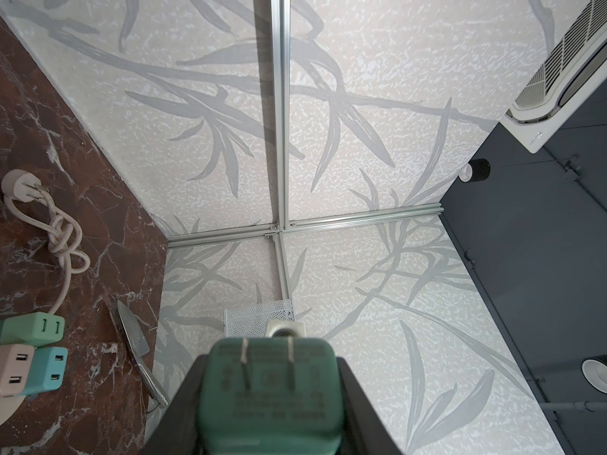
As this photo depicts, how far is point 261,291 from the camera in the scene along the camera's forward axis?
30.82 inches

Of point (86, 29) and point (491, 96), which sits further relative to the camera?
point (491, 96)

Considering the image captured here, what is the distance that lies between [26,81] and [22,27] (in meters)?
0.087

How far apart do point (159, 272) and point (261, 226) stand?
34.5 centimetres

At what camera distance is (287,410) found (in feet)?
0.228

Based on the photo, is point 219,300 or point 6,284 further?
point 219,300

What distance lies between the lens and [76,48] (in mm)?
381

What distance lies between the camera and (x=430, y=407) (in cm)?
66.1

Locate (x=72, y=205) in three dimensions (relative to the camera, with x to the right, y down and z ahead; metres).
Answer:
(-0.395, -0.035, 0.397)

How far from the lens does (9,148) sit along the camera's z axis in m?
0.297

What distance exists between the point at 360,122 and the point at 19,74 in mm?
613

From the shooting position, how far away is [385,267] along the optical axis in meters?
0.847

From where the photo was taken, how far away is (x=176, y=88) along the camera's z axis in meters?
0.470

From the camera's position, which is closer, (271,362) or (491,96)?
(271,362)

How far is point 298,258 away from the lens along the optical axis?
0.843 meters

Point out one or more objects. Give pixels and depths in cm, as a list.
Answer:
- plug (269, 389): 7.2 cm

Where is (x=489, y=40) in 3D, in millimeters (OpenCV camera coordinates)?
(353, -337, 529)

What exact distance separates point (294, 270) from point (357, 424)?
29.92 inches
